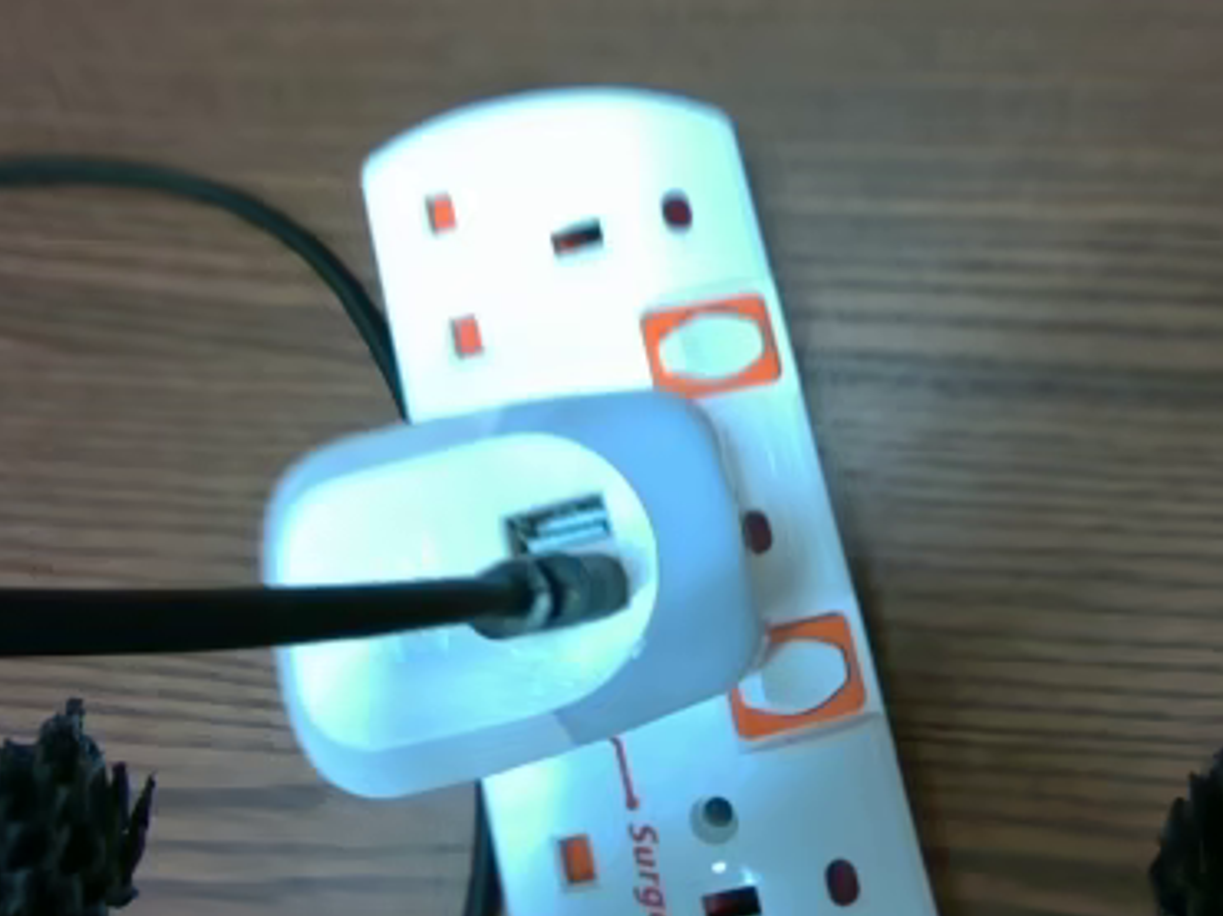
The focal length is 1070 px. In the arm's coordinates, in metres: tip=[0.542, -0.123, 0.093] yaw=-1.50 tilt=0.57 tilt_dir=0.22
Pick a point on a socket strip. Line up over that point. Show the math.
Socket strip: at (703, 841)
Going straight down, the gripper lands at: (713, 715)
Error right in the picture ~ -0.003 m
Error up in the picture ~ -0.022 m
Picture right, in the arm's axes = (cos(yaw), sin(yaw)) = (cos(-1.50), sin(-1.50)) = (0.071, -0.997)
Picture up, in the arm's axes = (-sin(yaw), cos(yaw)) = (0.997, 0.071)
Move = error right * picture right + error up * picture up = -0.003 * (0.071, -0.997) + (-0.022) * (0.997, 0.071) = (-0.022, 0.001) m
Goal = tip + move = (0.542, -0.123) + (-0.022, 0.001) = (0.520, -0.122) m
Length of the move = sqrt((-0.022)**2 + 0.001**2) = 0.022 m
Already lined up (within 0.02 m)? 0.022 >= 0.02, so no
